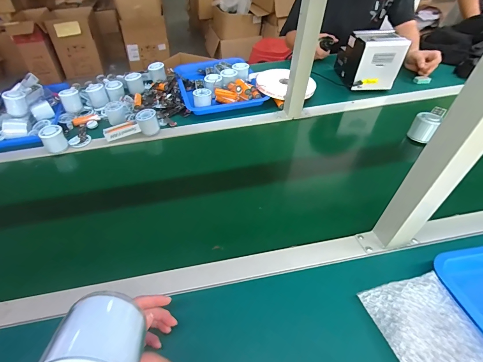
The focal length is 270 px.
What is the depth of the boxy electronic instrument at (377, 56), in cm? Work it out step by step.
Edges: (335, 59), (404, 59)
Real size ≈ 22.1 cm
Size in pixels = 404 - 335 = 69 px
Depth = focal length * real size / size in pixels = 270 * 22.1 / 69 = 86.5 cm
